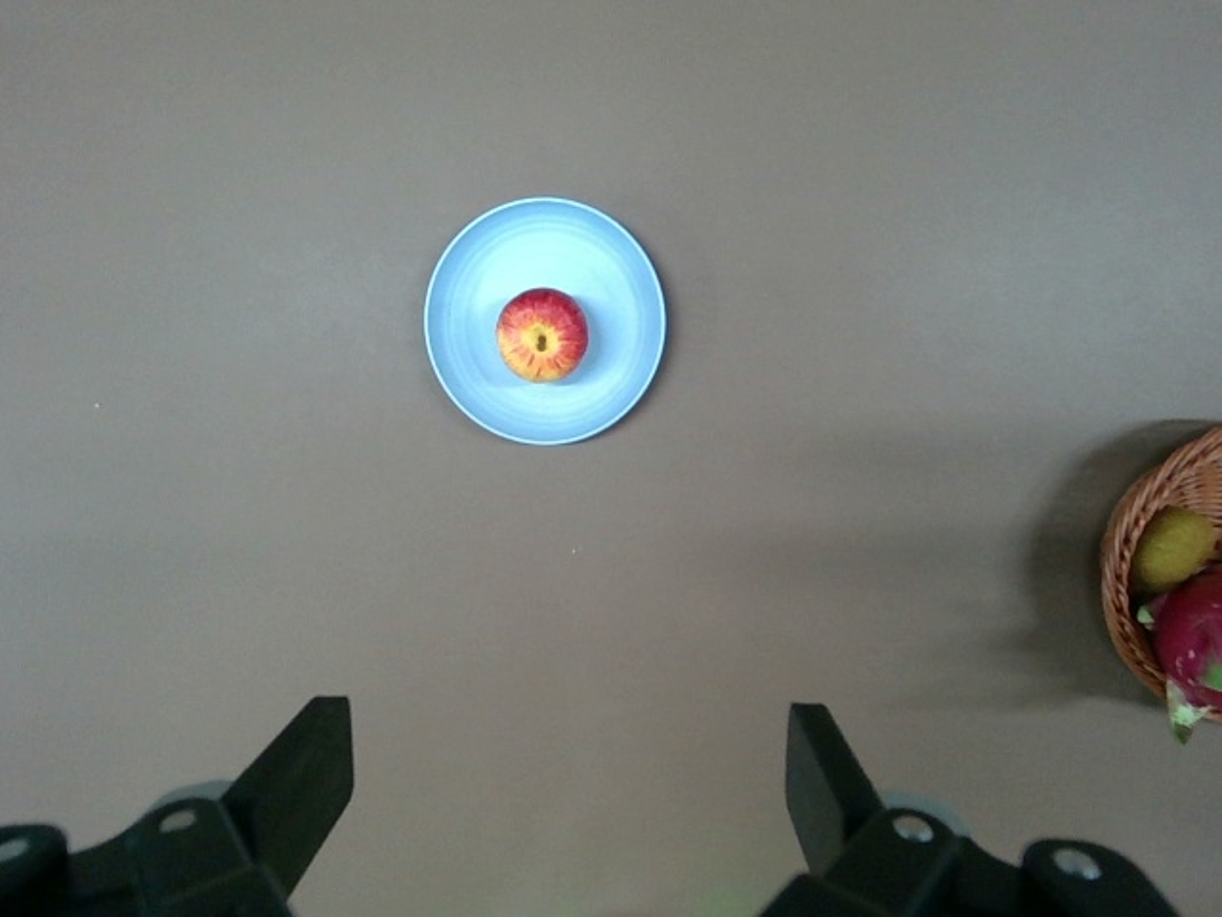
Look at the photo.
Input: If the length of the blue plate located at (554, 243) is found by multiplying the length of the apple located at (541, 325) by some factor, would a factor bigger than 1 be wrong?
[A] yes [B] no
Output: [B] no
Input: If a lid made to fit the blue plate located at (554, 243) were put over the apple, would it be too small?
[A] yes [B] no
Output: [B] no
